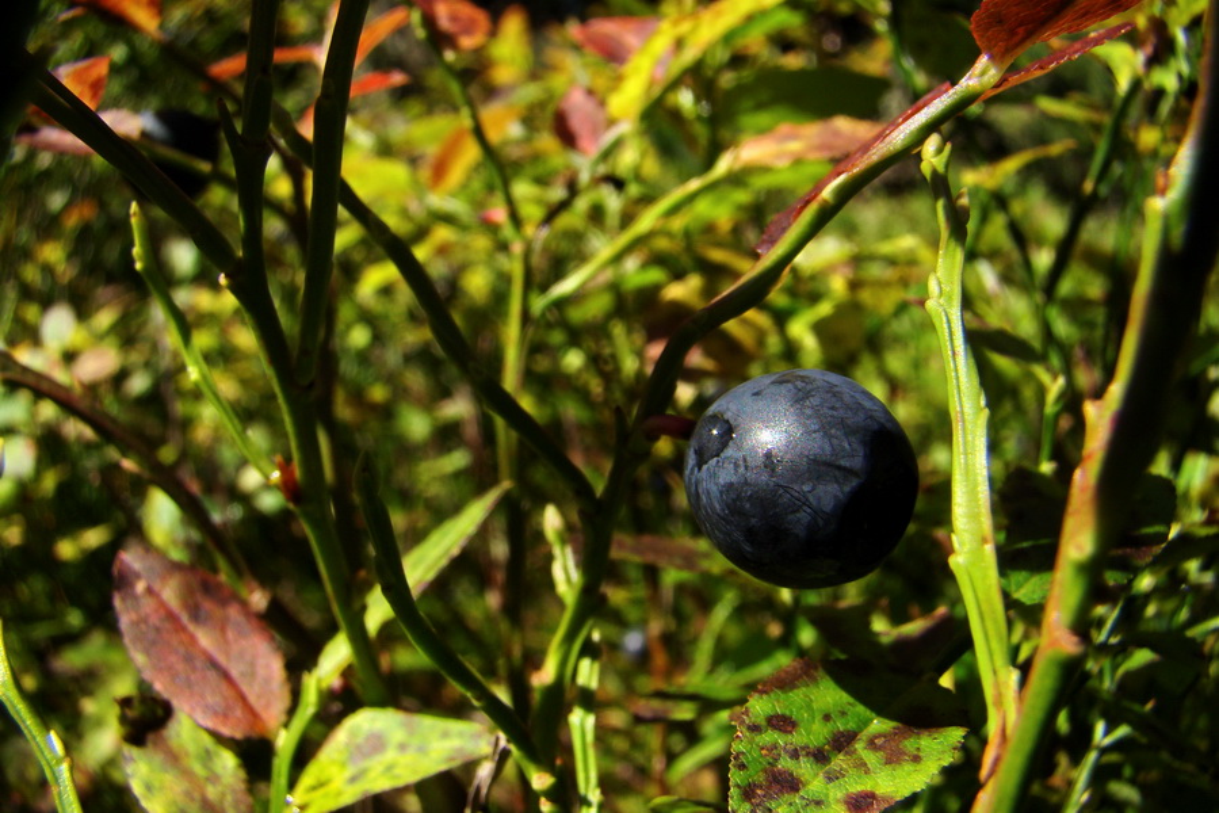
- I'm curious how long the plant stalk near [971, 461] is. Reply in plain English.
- About 1.9 centimeters, I think.
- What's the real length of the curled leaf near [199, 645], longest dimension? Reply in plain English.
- Estimated 1.0 centimeters.
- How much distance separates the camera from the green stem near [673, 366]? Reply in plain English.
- Maybe 4.8 centimeters.
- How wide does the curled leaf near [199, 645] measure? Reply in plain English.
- About 0.5 centimeters.
